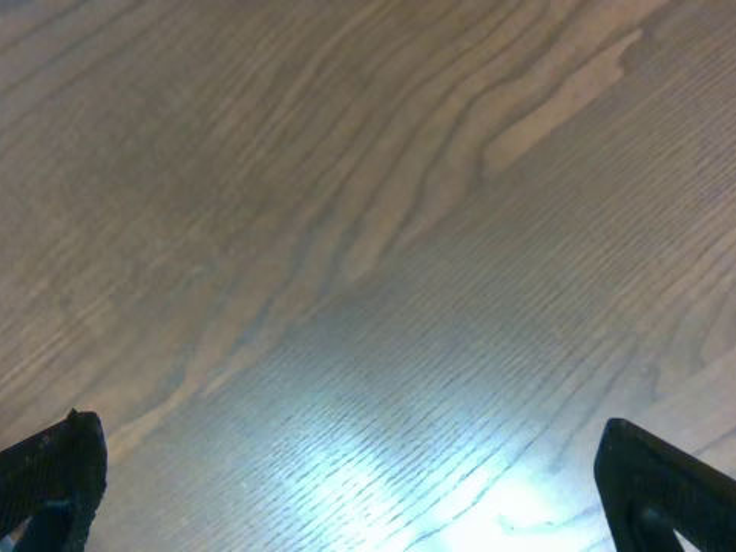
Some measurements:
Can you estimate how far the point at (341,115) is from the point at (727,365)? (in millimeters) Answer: 290
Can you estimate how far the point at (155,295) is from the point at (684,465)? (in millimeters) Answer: 289
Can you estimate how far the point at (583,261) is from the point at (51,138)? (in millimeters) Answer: 330
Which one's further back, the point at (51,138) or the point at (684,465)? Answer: point at (51,138)
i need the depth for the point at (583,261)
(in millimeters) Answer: 310
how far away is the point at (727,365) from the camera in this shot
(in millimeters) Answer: 324
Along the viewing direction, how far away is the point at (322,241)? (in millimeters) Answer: 302
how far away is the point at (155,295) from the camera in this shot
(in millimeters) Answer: 302
